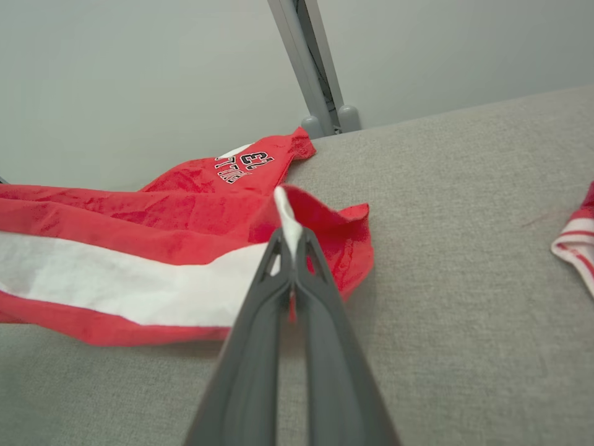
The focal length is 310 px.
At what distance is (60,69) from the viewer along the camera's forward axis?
0.59m

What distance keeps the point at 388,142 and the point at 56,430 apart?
342mm

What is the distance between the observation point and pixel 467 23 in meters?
0.45

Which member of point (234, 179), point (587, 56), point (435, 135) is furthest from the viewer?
point (587, 56)

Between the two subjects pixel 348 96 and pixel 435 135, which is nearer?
pixel 435 135

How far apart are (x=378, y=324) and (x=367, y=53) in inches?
19.26

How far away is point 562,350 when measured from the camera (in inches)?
5.11

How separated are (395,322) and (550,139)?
184 millimetres

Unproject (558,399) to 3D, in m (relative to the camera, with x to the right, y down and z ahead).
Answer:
(0.108, 0.073, 0.120)

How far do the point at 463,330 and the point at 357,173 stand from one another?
0.497ft

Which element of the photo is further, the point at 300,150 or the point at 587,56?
the point at 587,56

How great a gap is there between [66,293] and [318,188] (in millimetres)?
192

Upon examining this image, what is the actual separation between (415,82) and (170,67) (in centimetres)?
45.4

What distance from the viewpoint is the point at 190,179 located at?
1.031ft

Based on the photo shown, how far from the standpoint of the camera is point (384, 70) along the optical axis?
1.713ft

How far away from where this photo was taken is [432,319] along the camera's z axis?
0.518ft

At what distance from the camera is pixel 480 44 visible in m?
0.47

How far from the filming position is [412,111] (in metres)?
0.57

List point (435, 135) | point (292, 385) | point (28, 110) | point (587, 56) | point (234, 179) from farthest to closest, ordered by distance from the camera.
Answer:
1. point (28, 110)
2. point (587, 56)
3. point (234, 179)
4. point (435, 135)
5. point (292, 385)

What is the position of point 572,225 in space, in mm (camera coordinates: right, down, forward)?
(148, 1, 158)

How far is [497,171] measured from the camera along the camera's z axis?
0.690 ft

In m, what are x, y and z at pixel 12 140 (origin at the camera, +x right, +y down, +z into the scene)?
(-0.753, -0.217, 0.769)

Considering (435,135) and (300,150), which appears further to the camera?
(300,150)
